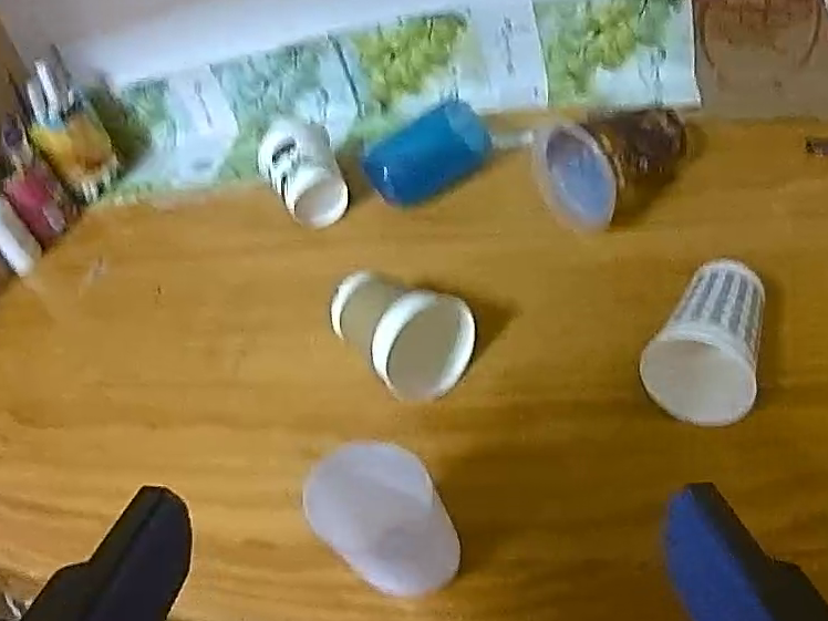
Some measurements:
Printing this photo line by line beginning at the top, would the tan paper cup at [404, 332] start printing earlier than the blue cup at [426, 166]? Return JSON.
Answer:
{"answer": "no"}
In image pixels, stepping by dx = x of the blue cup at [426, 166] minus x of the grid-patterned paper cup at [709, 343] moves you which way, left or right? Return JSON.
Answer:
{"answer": "left"}
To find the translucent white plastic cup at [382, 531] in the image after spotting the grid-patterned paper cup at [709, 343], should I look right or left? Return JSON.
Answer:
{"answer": "left"}
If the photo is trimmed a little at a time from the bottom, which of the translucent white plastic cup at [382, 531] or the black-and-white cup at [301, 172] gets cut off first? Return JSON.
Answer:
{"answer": "the translucent white plastic cup"}
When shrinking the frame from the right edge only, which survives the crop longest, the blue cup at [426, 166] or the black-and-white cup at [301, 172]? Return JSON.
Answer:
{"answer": "the black-and-white cup"}
